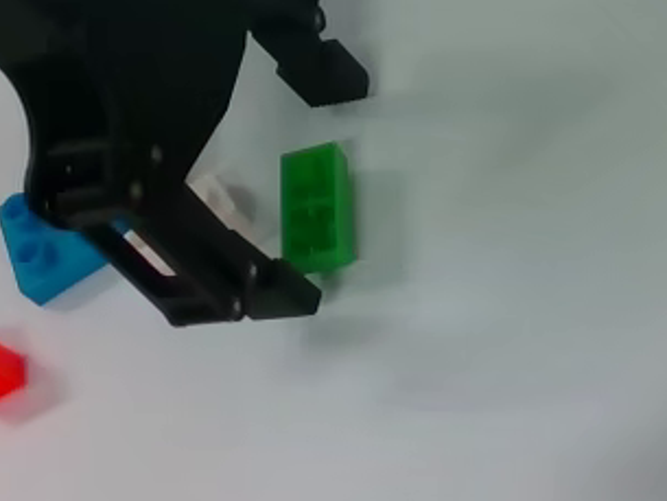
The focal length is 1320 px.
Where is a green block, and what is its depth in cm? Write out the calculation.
Location: (316, 211)
Edges: (281, 210), (355, 210)
Size in the image = 355 − 281 = 74 px
True size ≈ 1.9 cm
Distance = focal length × true size / size in the image = 1320 × 1.9 / 74 = 33.9 cm
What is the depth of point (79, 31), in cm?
24.7
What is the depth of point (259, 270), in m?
0.288
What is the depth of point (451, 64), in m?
0.355
